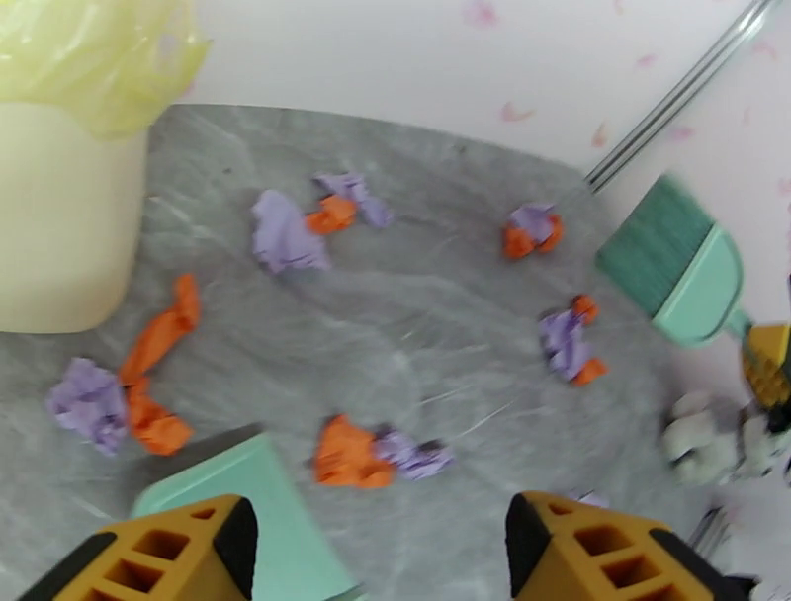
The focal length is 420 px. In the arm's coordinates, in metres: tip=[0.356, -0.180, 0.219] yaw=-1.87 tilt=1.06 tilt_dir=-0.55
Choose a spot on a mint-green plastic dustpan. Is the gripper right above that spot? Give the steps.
Mint-green plastic dustpan: at (298, 566)
Going straight down, the gripper lands at: (264, 517)
Error right in the picture ≈ 0.025 m
Error up in the picture ≈ -0.036 m
Picture right, in the arm's axes = (cos(yaw), sin(yaw)) = (cos(-1.87), sin(-1.87)) = (-0.295, -0.956)
Picture up, in the arm's axes = (-sin(yaw), cos(yaw)) = (0.956, -0.295)
Move = error right × picture right + error up × picture up = 0.025 × (-0.295, -0.956) + (-0.036) × (0.956, -0.295) = (-0.042, -0.013) m
Goal = tip + move = (0.356, -0.180) + (-0.042, -0.013) = (0.314, -0.193) m
Distance to move = √((-0.042)² + (-0.013)²) = 0.044 m
Lined up (within 0.02 m)? 0.044 ≥ 0.02, so no
